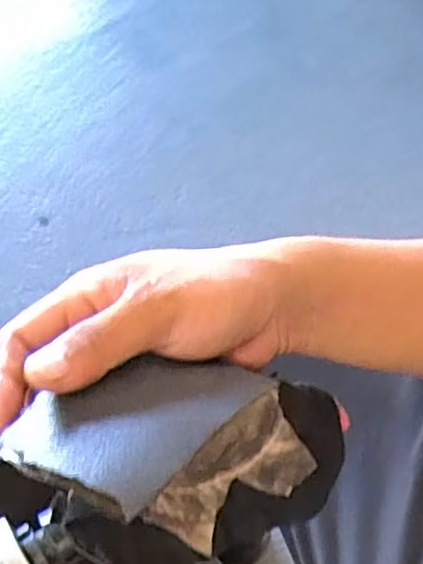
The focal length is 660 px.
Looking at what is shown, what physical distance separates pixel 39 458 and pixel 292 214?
1.294m

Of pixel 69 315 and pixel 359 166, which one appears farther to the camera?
pixel 359 166

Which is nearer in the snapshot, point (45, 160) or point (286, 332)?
point (286, 332)

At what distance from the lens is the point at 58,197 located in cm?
134.6

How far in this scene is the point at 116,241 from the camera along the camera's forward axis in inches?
54.55

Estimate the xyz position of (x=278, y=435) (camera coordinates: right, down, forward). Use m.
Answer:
(0.034, 0.078, 0.327)

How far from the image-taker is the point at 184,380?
0.286 meters

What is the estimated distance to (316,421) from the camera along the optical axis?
341mm

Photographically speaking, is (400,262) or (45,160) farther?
(45,160)

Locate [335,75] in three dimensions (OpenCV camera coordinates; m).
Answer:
(0.274, -0.449, 1.514)

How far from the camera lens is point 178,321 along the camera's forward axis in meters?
0.283

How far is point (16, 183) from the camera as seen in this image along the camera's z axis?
138.3 centimetres

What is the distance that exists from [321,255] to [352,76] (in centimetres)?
128.9

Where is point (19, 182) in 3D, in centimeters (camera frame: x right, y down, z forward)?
(-39.6, -20.2, 138.5)

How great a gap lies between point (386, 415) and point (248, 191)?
1037 mm

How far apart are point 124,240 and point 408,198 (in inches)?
26.50

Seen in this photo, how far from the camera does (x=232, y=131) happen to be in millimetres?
1430

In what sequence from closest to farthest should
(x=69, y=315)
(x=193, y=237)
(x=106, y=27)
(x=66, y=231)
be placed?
1. (x=69, y=315)
2. (x=66, y=231)
3. (x=193, y=237)
4. (x=106, y=27)

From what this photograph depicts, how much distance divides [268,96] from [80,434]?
1.300 m

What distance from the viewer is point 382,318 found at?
332 millimetres

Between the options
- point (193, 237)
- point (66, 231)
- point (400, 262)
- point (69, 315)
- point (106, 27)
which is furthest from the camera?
point (106, 27)

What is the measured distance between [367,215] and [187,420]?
1.367 metres

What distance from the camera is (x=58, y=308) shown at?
30.6cm
